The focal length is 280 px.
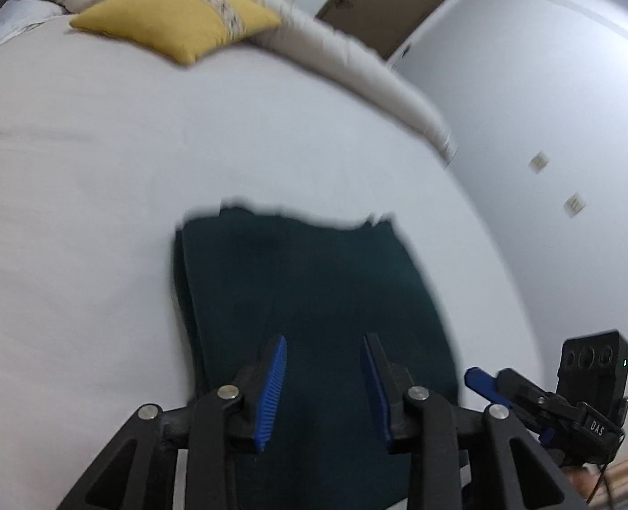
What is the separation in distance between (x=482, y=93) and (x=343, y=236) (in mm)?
2008

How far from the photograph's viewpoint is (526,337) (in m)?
0.544

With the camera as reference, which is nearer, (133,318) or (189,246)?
(133,318)

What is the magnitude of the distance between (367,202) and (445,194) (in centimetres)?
39.0

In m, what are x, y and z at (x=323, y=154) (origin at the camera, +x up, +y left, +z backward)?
(0.171, -0.015, -0.444)

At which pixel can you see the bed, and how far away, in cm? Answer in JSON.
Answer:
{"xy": [97, 191], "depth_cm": 18.3}

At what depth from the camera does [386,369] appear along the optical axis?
0.089 meters

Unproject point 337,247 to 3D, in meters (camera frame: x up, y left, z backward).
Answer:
(0.007, -0.024, -0.276)

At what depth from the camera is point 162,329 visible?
16.3 cm

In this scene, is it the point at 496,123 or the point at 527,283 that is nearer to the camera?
the point at 527,283

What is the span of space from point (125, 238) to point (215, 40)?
50.0 cm

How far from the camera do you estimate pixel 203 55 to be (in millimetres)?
455

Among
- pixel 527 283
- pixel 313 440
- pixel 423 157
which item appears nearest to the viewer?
pixel 313 440

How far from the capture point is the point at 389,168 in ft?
1.869

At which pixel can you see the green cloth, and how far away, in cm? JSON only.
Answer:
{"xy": [313, 299], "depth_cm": 23.0}

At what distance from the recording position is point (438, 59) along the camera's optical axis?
1.844 meters

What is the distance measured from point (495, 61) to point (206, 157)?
2.222 metres

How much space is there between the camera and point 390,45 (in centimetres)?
219.7

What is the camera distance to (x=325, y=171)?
413 millimetres
